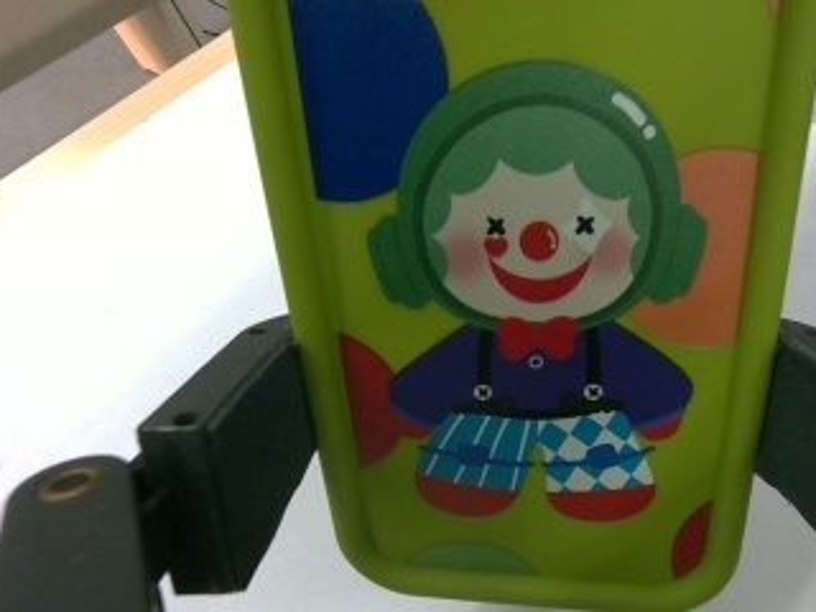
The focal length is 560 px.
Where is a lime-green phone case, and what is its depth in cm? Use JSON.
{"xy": [531, 154], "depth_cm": 6.9}
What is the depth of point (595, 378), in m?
0.08
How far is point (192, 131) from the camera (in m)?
0.33
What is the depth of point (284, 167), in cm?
7.3
